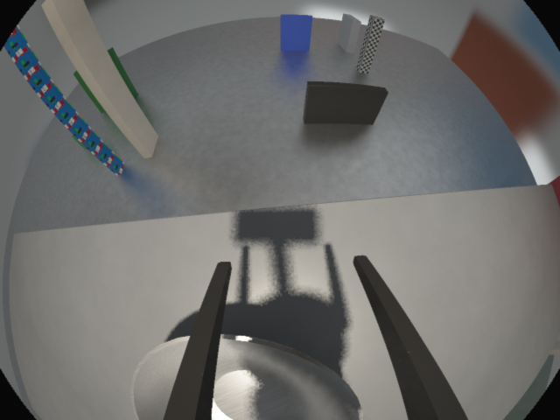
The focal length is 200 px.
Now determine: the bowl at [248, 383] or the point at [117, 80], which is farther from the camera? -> The more distant is the point at [117, 80].
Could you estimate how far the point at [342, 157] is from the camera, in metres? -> Roughly 1.231 metres.
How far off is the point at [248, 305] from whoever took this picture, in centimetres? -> 17.3 centimetres from the camera.
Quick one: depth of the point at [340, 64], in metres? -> About 1.732 metres.
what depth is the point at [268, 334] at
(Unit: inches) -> The point at [268, 334] sits about 6.4 inches away.
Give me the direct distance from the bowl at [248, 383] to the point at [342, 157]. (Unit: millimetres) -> Just about 1284 millimetres.
